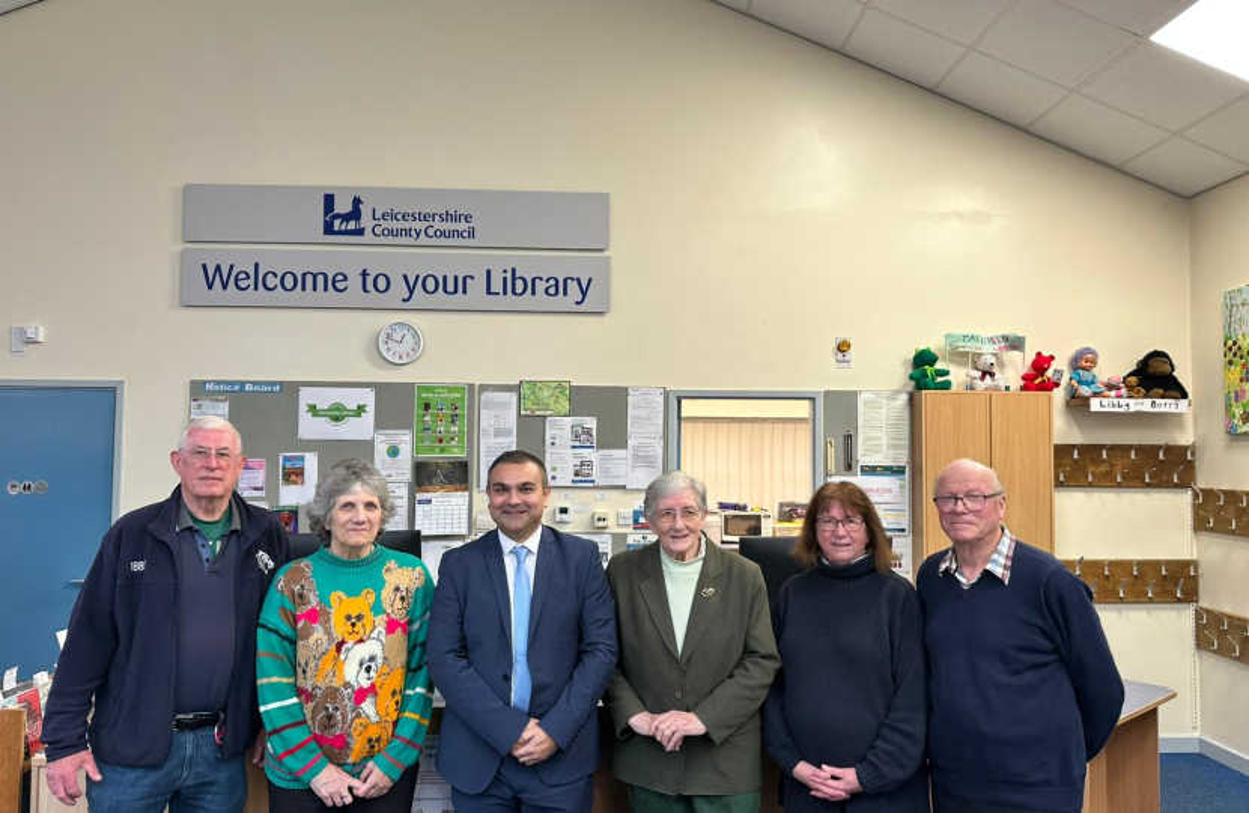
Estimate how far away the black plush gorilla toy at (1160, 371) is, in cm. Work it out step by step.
Opposite edges: (1124, 385), (1183, 385)
Physical size ~ 34.9 cm
Size in pixels = 1183 - 1124 = 59 px
Focal length ~ 800 px
Distance = focal length * physical size / size in pixels = 800 * 34.9 / 59 = 473.2 cm
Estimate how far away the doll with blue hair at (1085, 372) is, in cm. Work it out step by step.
Opposite edges: (1087, 347), (1087, 397)
Physical size ~ 30.0 cm
Size in pixels = 397 - 347 = 50 px
Distance = focal length * physical size / size in pixels = 800 * 30.0 / 50 = 480.0 cm
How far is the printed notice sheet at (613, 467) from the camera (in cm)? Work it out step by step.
Opposite edges: (611, 449), (611, 486)
Physical size ~ 22.0 cm
Size in pixels = 486 - 449 = 37 px
Distance = focal length * physical size / size in pixels = 800 * 22.0 / 37 = 475.7 cm
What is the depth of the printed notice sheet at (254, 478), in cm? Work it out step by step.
Opposite edges: (250, 458), (250, 499)
Physical size ~ 23.1 cm
Size in pixels = 499 - 458 = 41 px
Distance = focal length * physical size / size in pixels = 800 * 23.1 / 41 = 450.7 cm
